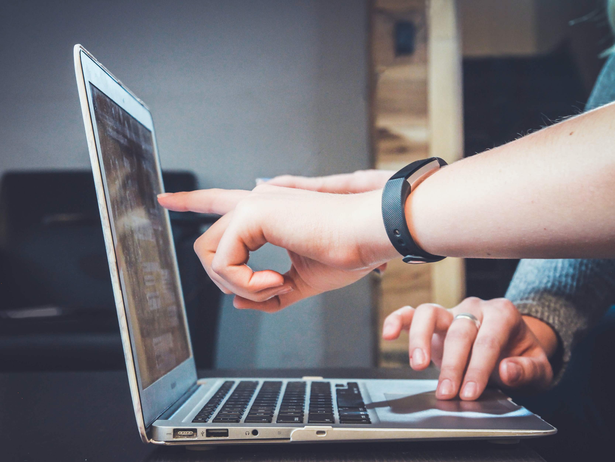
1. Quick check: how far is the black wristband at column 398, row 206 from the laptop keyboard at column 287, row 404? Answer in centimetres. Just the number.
12.6
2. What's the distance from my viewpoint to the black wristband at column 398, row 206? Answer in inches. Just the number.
10.9
